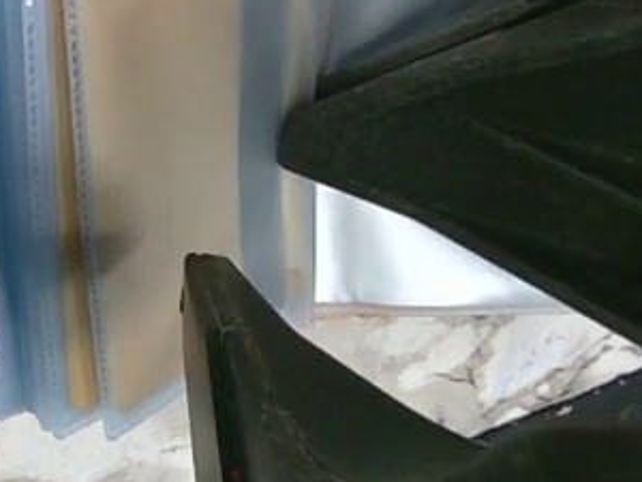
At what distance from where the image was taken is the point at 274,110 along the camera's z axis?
7.02 inches

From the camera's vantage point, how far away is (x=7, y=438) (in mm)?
189

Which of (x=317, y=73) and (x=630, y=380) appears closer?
(x=317, y=73)

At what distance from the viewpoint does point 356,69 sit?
180mm

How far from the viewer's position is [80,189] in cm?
15.2

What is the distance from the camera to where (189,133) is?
6.45 inches

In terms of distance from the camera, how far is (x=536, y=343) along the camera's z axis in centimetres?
28.9

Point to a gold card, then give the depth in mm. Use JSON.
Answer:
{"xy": [159, 136], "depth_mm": 159}

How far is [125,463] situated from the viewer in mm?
212

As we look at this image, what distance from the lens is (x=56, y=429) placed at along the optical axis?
174 mm

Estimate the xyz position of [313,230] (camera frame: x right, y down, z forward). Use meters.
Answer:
(-0.002, -0.003, 0.204)

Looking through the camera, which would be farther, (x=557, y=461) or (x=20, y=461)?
(x=20, y=461)

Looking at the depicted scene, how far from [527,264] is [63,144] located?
0.085 m

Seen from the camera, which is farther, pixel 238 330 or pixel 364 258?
pixel 364 258

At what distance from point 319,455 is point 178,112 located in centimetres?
9.9

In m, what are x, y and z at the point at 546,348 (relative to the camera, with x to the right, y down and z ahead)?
(0.064, 0.030, 0.293)

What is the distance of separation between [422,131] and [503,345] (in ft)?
0.404

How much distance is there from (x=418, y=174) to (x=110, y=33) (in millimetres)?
65
